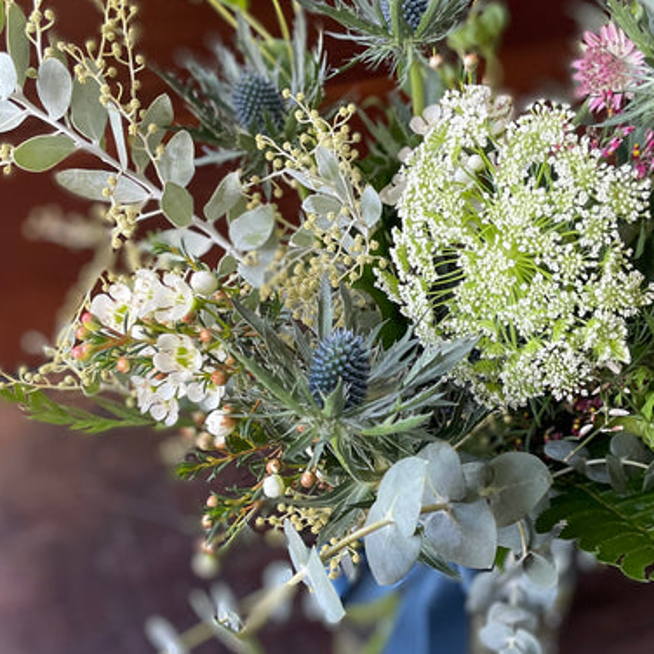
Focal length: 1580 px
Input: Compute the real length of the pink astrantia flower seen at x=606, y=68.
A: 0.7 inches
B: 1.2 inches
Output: B
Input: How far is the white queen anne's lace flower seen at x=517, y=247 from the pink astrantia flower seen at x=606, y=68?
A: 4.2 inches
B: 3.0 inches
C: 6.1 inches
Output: B
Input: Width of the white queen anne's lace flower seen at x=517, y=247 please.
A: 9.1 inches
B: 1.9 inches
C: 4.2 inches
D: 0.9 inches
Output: C
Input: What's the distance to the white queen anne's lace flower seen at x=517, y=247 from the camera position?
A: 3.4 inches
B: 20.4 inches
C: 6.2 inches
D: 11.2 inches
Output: B
